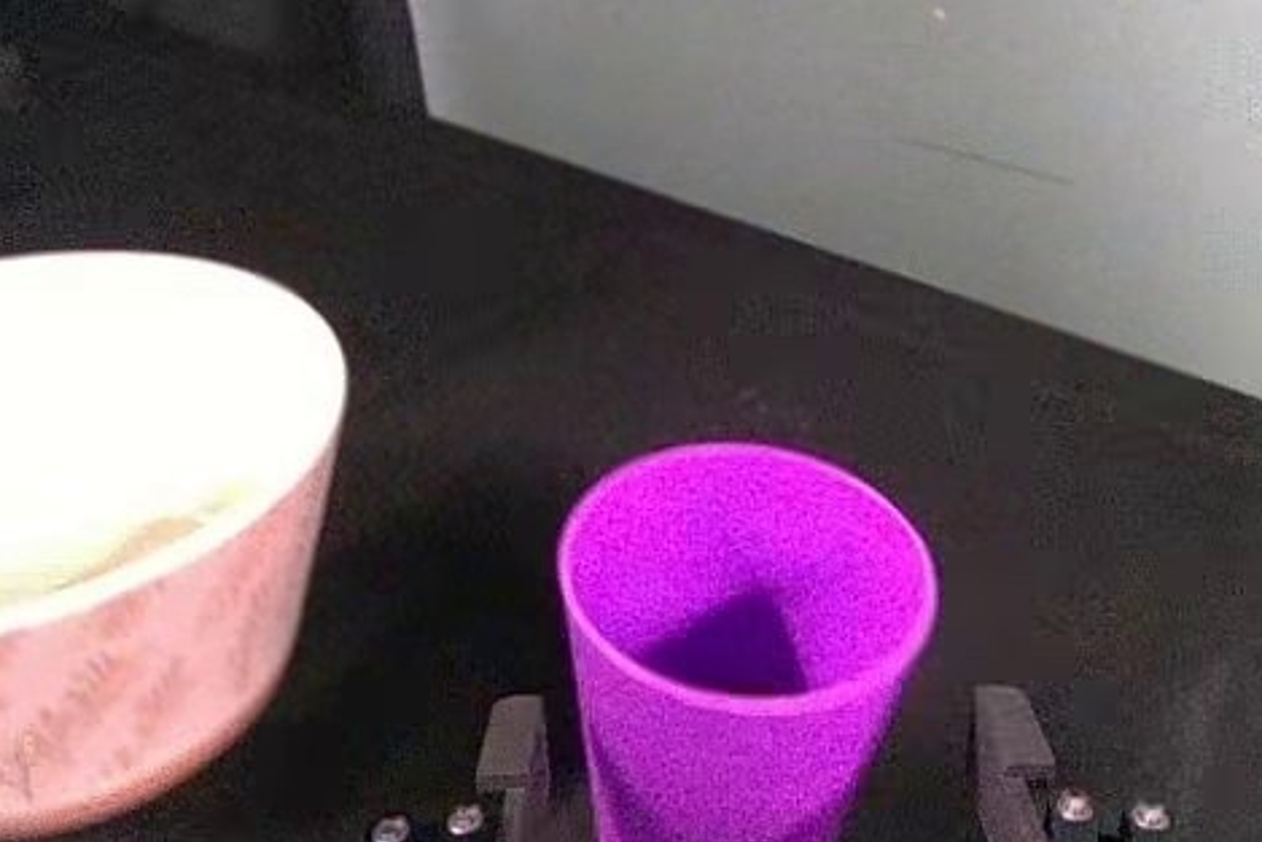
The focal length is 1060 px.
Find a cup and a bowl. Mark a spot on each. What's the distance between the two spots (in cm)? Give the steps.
Cup: pixel (749, 590), depth: about 22.0 cm
Bowl: pixel (84, 442), depth: about 27.8 cm
Gap in the image plane: about 17.3 cm
Depth gap = 27.8 - 22.0 = 5.8 cm
Straight-line distance = sqrt(gap in the image plane^2 + depth gap^2) = sqrt(17.3^2 + 5.8^2) = 18.2 cm
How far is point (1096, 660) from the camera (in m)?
0.29
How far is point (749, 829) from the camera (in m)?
0.18
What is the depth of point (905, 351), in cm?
40.7
